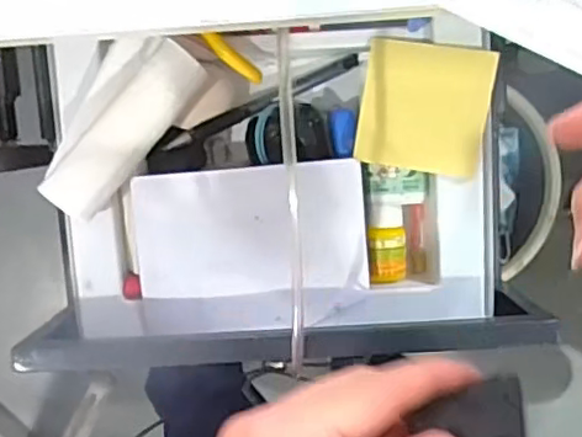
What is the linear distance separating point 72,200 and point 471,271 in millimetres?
249

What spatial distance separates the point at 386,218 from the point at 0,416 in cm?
99.5

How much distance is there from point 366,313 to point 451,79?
153 mm

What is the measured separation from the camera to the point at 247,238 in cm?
44.2

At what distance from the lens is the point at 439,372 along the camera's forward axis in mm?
241

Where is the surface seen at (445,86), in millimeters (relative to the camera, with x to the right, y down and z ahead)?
(94, -80, 435)

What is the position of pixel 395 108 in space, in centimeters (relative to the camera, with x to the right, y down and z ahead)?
(6.4, -6.8, 43.9)

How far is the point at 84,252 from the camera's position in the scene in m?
0.449

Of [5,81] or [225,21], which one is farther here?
[5,81]

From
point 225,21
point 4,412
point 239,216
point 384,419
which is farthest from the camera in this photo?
point 4,412

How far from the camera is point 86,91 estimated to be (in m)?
0.432

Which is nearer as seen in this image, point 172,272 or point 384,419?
point 384,419

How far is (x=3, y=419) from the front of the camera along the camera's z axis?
3.947 ft

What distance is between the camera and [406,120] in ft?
1.443

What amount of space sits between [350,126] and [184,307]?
156 millimetres

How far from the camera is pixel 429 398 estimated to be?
23.9 centimetres

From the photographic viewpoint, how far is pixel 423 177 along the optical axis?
45.0cm

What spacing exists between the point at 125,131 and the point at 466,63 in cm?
20.8

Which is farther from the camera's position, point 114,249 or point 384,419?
point 114,249

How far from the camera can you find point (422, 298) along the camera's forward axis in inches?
17.68

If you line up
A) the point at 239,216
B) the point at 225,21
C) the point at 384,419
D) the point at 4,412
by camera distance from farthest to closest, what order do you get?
1. the point at 4,412
2. the point at 239,216
3. the point at 225,21
4. the point at 384,419

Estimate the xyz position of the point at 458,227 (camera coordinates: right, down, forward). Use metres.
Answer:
(0.105, 0.005, 0.448)

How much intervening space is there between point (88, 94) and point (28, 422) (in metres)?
0.952
